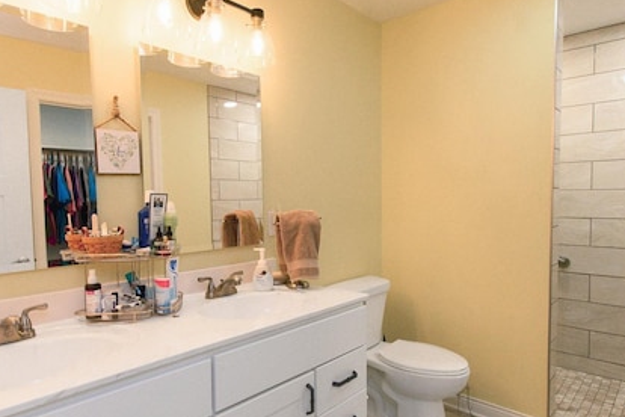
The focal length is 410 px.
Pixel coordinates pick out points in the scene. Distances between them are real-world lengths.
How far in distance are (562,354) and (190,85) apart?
3108 mm

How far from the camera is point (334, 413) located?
1546 millimetres

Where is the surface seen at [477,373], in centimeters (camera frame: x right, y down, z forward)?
(96, 97, 240)

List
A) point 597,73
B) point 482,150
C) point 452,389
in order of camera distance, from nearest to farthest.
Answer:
1. point 452,389
2. point 482,150
3. point 597,73

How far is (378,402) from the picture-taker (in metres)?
2.25

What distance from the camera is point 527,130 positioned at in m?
2.20

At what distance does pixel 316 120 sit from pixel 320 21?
21.5 inches

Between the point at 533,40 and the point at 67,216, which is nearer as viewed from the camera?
the point at 67,216

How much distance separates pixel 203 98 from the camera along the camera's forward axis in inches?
70.0

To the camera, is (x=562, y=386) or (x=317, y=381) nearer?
(x=317, y=381)

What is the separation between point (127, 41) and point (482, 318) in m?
2.24

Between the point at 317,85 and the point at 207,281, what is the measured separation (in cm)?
123

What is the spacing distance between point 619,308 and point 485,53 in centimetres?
195

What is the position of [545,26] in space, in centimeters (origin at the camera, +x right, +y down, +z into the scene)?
(118, -92, 212)

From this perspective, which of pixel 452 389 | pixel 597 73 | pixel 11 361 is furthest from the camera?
pixel 597 73

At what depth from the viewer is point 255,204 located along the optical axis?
197 cm

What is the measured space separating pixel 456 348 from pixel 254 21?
211 cm

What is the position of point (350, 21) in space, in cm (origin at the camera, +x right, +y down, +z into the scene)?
(23, -113, 253)

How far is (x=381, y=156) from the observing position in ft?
9.16

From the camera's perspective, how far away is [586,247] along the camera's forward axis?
2924 mm

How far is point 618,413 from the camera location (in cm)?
239

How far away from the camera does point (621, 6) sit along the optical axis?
99.9 inches

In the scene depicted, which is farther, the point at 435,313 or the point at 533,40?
the point at 435,313
